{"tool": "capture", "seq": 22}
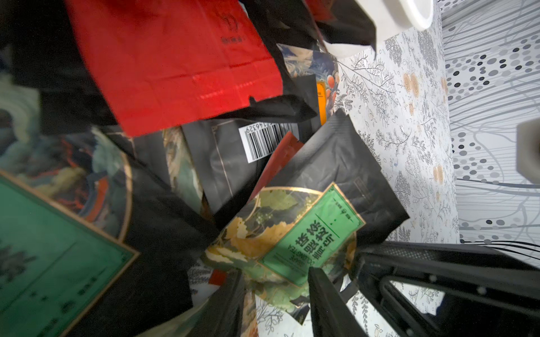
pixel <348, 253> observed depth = 11 cm.
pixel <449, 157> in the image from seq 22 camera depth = 46 cm.
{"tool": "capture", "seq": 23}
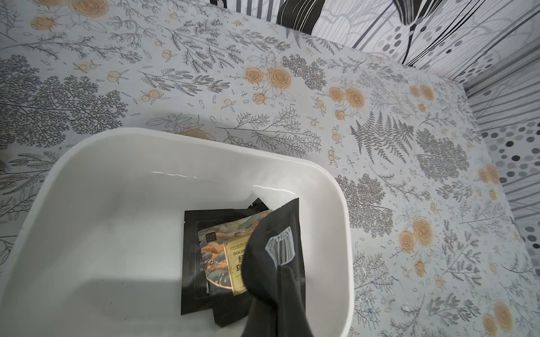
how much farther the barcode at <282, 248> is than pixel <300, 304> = 3 cm.
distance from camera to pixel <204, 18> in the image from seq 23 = 29 cm.
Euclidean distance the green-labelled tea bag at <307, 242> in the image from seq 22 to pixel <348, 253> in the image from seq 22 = 3 cm.
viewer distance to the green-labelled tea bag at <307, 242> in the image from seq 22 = 9 cm.
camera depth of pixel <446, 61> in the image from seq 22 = 57 cm.
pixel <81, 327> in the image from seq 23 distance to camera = 14 cm.
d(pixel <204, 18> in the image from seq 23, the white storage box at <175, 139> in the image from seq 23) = 24 cm.
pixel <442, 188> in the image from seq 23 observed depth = 35 cm.
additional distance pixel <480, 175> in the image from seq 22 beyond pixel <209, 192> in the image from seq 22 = 41 cm.
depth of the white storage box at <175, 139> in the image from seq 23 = 16 cm.
